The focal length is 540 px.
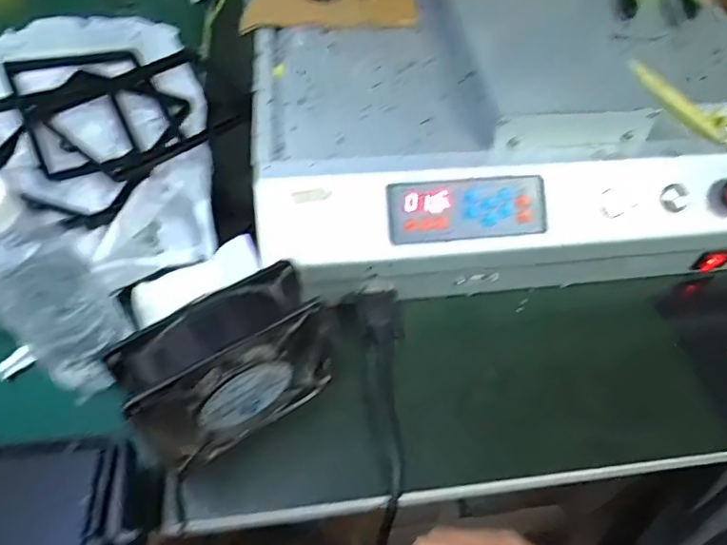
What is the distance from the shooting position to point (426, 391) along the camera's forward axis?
0.426 metres

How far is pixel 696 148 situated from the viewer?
388 millimetres

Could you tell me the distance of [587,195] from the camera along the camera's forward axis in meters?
0.378

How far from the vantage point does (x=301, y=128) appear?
1.303 feet

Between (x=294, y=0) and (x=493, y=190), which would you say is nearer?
(x=493, y=190)

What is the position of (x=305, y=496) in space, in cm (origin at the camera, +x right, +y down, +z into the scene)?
(-4.0, 16.0, 39.7)

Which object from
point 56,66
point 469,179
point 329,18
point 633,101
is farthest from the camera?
point 56,66

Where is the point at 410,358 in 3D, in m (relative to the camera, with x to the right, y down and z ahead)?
(0.038, 0.068, 0.432)

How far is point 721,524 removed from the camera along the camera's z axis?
46.7cm

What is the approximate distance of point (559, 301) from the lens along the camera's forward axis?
44.2 cm

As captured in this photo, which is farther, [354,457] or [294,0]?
[294,0]

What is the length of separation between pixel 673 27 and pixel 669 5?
2.6cm

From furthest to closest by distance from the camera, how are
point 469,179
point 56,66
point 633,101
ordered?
1. point 56,66
2. point 633,101
3. point 469,179

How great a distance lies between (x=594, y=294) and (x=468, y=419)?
15.1 cm

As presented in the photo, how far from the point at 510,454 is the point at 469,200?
7.42 inches

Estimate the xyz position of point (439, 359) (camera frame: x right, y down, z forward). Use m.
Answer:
(0.061, 0.069, 0.431)

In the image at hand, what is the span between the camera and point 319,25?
47.5 cm

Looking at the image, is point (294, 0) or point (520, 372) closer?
point (520, 372)

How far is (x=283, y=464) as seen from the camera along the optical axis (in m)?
0.405

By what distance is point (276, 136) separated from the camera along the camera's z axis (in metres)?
0.393

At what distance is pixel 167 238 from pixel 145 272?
3.9 cm

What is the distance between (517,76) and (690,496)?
440 millimetres

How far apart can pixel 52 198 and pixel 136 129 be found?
9.3cm
